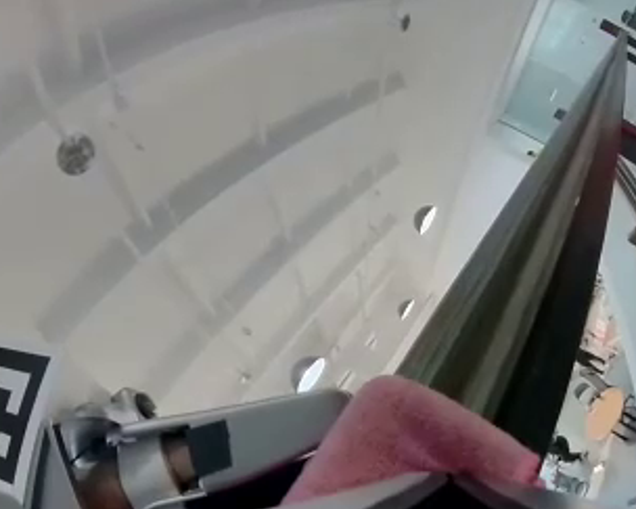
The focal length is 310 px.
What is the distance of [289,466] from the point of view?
0.362 feet

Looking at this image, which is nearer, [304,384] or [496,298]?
[496,298]

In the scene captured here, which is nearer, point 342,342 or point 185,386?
point 185,386

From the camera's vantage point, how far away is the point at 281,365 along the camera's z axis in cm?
479.7

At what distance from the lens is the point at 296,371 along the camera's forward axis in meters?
3.065

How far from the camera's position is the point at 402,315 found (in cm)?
598.4

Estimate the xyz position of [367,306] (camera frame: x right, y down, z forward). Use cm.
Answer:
(92.0, 100.1, 613.6)

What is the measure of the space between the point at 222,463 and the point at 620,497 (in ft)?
15.729

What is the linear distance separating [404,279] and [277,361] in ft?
10.048

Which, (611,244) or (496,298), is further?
(611,244)

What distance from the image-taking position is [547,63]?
12.184ft

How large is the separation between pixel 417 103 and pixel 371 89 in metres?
1.092

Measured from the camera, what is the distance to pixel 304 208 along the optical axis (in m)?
3.994

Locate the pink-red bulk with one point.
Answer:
[406,432]

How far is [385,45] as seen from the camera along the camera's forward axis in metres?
3.640

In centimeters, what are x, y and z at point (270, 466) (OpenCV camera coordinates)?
(-2.3, 7.5, 10.7)

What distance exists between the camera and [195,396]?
12.155 ft

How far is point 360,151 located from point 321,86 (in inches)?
43.70
